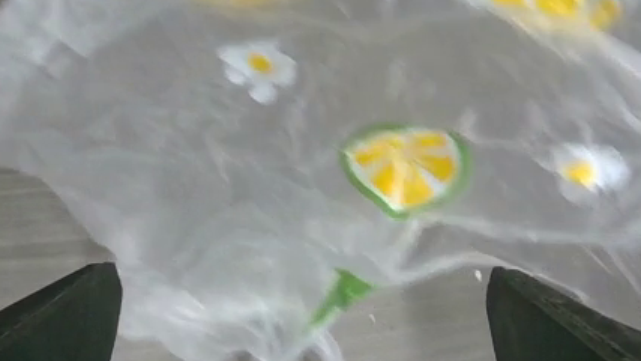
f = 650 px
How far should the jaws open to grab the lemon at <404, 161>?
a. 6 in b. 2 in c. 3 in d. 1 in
b
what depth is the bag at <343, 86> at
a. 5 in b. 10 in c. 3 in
b
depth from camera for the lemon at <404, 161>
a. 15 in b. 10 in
b
